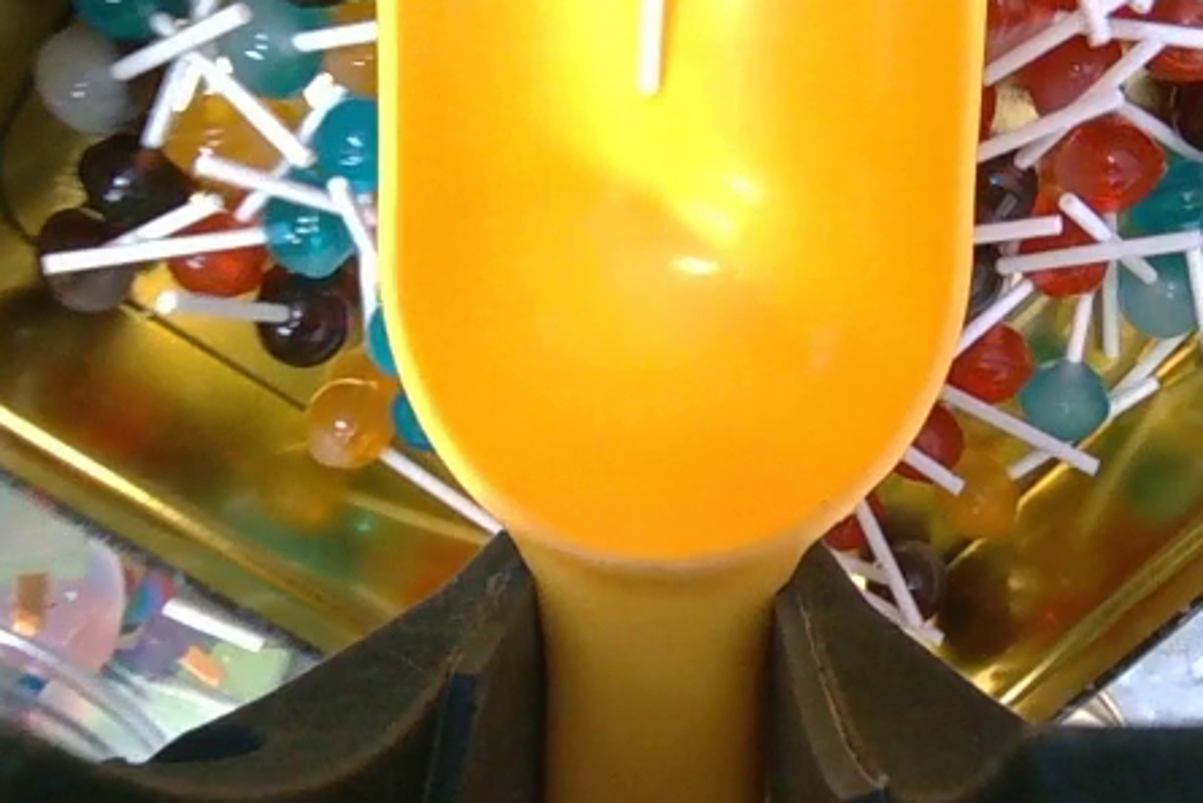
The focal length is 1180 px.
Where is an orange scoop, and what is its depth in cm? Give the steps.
Pixel: (677, 258)
Endpoints: (406, 385), (936, 385)
Size in pixels = 936 − 406 = 530 px
True size ≈ 5.2 cm
Distance = focal length × true size / size in pixels = 1180 × 5.2 / 530 = 11.6 cm
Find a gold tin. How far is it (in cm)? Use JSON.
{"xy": [120, 406], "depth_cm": 17.0}
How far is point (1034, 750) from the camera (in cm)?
3.6
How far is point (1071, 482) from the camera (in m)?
0.202
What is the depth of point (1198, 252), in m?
0.178
